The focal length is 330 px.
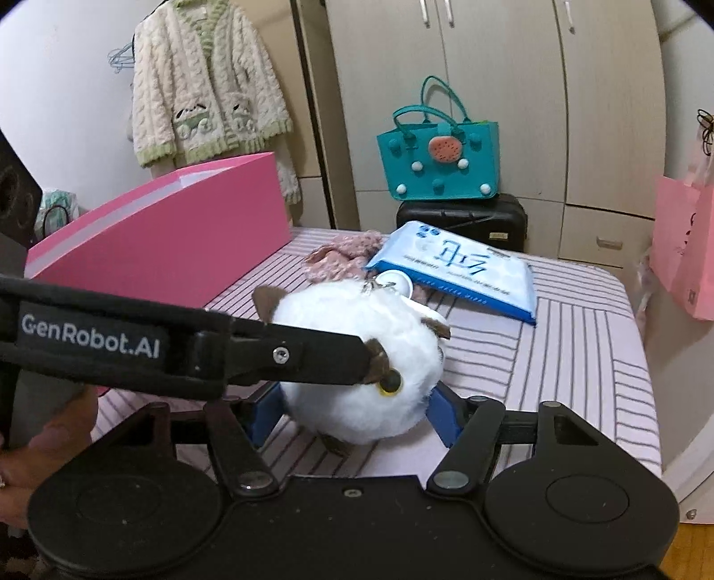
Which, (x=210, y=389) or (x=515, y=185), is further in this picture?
(x=515, y=185)

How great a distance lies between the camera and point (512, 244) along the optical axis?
2.546 feet

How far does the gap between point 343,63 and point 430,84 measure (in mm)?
291

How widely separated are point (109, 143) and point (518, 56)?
163.3 centimetres

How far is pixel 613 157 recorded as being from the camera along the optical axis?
670 mm

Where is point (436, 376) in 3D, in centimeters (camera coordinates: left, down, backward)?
(-3.5, 2.7, -13.4)

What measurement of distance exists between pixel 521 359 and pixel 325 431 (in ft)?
0.44

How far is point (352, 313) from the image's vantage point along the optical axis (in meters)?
0.13

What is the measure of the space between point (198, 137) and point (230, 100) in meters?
0.19

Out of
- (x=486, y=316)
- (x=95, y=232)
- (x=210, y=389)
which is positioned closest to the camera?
(x=210, y=389)

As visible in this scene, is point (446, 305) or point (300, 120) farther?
point (300, 120)

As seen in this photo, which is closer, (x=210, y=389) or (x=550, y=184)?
(x=210, y=389)

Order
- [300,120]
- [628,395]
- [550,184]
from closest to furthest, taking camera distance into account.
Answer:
[628,395]
[550,184]
[300,120]

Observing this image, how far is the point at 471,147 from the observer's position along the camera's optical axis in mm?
722

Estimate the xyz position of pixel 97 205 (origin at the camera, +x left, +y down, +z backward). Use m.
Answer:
(1.149, -0.477, -1.134)

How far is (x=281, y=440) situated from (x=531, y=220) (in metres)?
1.02

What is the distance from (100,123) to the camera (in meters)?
1.00

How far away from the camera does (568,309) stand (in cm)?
22.6

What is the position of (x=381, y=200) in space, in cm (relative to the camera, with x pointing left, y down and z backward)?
(-10.2, -37.4, -109.3)

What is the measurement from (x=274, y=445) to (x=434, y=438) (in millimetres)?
85

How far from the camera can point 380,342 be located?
0.13 m

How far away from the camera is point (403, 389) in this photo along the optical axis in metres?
0.13

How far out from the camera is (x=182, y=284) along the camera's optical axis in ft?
0.88
